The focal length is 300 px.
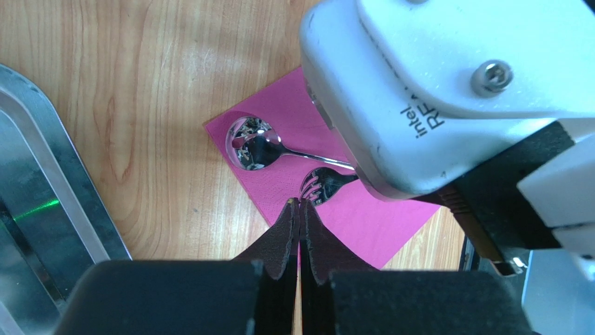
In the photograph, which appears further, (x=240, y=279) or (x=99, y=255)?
(x=99, y=255)

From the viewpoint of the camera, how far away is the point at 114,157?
6.88 inches

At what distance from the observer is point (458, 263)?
35.8 centimetres

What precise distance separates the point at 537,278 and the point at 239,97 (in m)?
0.518

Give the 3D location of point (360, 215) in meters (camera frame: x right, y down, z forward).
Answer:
(0.053, 0.041, 0.271)

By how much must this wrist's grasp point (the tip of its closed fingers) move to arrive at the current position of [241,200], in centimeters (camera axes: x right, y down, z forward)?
(-4.3, 0.3, 6.7)

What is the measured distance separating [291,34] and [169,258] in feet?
0.580

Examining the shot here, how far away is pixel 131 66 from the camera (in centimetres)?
17.3

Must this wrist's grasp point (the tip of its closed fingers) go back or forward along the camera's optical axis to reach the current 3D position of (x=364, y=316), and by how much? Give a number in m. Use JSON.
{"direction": "back", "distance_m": 0.119}

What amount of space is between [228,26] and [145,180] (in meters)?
0.112

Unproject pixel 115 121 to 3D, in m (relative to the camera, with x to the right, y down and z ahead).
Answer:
(-0.108, -0.028, 0.173)

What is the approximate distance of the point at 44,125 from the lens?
0.490 feet

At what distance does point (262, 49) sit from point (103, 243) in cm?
15.8

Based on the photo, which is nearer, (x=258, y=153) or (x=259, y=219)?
(x=258, y=153)

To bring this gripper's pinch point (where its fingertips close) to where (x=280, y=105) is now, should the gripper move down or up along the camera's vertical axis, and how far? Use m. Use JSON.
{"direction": "up", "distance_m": 0.066}

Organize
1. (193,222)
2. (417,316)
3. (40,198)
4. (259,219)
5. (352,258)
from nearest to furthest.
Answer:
1. (417,316)
2. (352,258)
3. (40,198)
4. (193,222)
5. (259,219)

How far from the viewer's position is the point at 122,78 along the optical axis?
0.565 feet

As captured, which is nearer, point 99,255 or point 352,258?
point 352,258

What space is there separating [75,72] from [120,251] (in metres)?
0.102

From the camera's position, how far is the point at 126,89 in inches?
6.84

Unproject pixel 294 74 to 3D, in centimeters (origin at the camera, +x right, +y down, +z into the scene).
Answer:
(-0.6, -7.1, 22.3)

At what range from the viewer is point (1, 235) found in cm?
15.4

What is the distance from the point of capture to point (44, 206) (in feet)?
0.528

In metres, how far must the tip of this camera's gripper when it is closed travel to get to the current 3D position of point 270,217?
0.083

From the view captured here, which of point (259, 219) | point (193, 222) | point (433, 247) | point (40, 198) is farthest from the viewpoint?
point (433, 247)

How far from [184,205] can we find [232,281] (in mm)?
180

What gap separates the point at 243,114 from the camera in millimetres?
208
